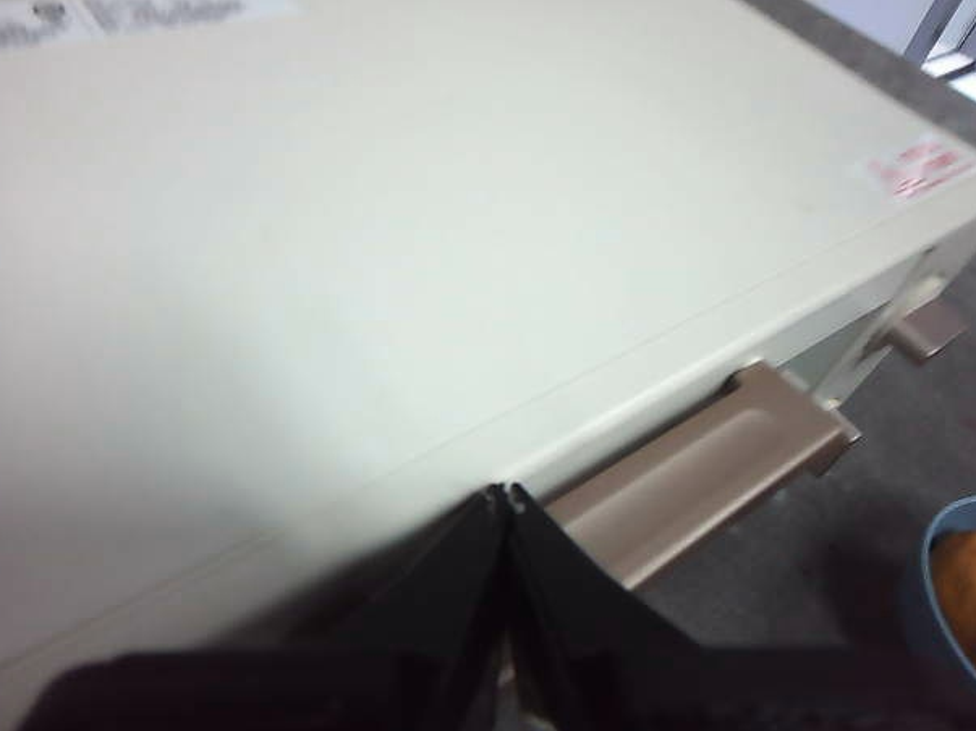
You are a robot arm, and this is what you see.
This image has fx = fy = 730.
How far to the side of the end effector does the blue bowl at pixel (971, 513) lie (cm)? Return JSON. Positive means right.
Answer:
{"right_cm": 23.3}
Teleop check — nudging the hand 40 centimetres forward, would it still be short of the blue bowl? Return JSON.
Answer:
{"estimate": false}
